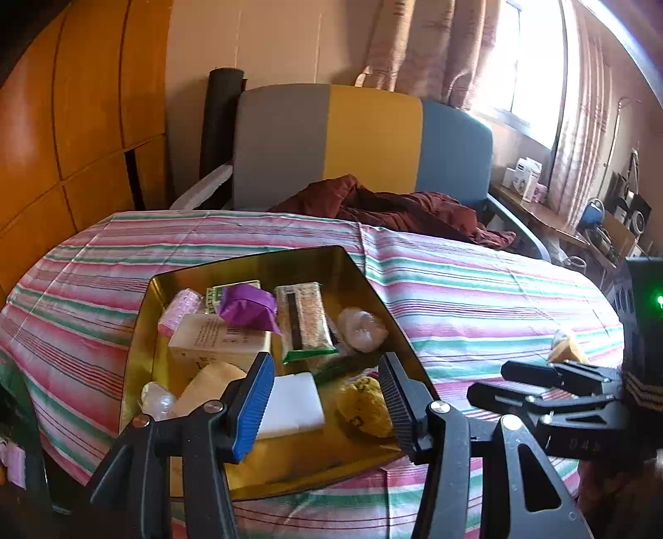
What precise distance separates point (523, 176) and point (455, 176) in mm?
542

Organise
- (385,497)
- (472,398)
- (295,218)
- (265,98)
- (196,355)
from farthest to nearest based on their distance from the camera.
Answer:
(265,98) → (295,218) → (196,355) → (385,497) → (472,398)

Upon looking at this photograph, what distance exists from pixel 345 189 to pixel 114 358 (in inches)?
24.43

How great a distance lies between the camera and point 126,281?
0.350 metres

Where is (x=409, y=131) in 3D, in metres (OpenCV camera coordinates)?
(0.332, -0.631, 0.836)

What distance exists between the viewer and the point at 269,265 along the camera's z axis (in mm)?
346

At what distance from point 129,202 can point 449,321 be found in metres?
1.266

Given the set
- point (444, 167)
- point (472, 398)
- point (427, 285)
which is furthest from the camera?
point (444, 167)

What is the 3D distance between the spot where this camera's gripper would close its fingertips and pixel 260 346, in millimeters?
107

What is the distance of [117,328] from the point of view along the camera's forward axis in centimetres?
27.6

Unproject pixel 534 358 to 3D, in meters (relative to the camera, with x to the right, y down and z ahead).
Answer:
(0.327, 0.108, 0.290)

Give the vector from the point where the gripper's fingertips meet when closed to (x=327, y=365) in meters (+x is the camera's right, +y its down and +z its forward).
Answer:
(0.002, 0.041, 0.122)

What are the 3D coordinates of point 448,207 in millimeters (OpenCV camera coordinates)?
(340, -227, 621)

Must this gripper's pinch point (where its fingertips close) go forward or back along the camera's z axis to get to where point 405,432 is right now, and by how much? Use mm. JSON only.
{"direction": "back", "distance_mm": 58}

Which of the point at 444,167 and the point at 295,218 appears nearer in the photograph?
the point at 295,218

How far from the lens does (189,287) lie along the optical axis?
1.041 feet

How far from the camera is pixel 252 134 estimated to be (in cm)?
86.0

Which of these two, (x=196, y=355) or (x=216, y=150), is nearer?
(x=196, y=355)

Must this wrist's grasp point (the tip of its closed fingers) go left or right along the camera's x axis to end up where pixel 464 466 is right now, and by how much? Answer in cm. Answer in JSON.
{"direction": "right", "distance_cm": 3.6}

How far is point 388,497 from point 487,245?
2.014 ft

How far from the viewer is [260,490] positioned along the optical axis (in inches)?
6.12

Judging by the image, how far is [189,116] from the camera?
97.5cm

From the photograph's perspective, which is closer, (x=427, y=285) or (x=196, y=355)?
(x=196, y=355)

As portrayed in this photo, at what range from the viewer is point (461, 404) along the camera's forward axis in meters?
0.236

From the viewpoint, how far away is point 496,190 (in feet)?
3.542

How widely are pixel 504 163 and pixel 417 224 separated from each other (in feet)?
3.670

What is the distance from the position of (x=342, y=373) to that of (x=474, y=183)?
3.530 feet
